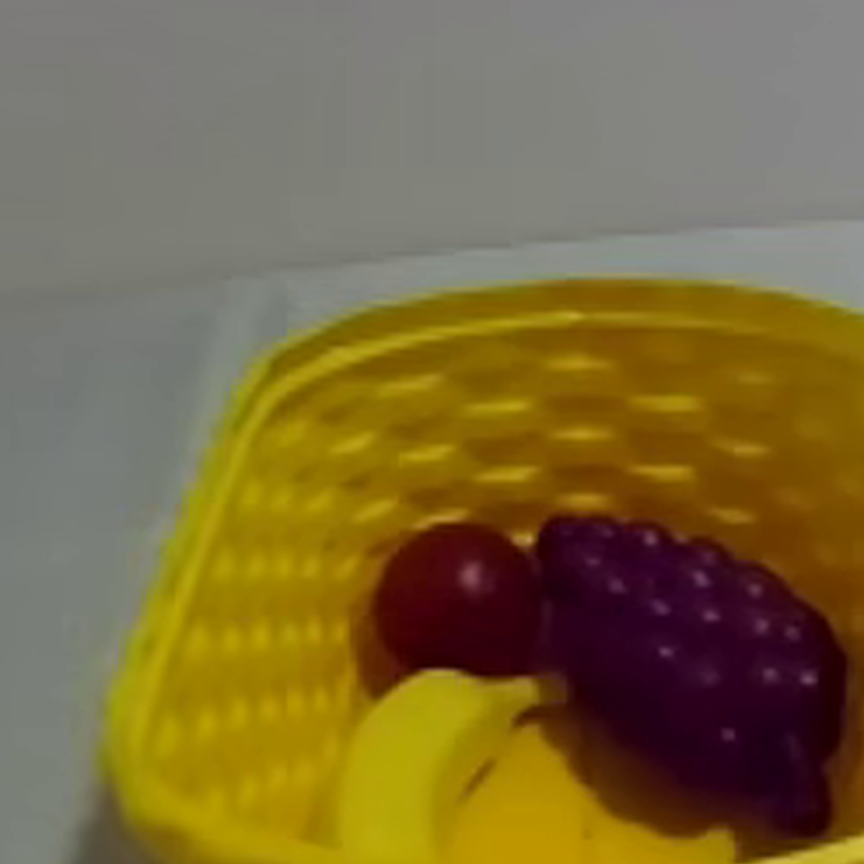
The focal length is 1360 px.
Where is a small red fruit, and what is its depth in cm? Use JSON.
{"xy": [456, 599], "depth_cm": 39.0}
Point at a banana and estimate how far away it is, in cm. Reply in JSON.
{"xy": [418, 767], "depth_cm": 34.3}
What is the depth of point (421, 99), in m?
0.65
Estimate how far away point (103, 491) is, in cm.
54.8
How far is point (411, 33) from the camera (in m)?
0.63
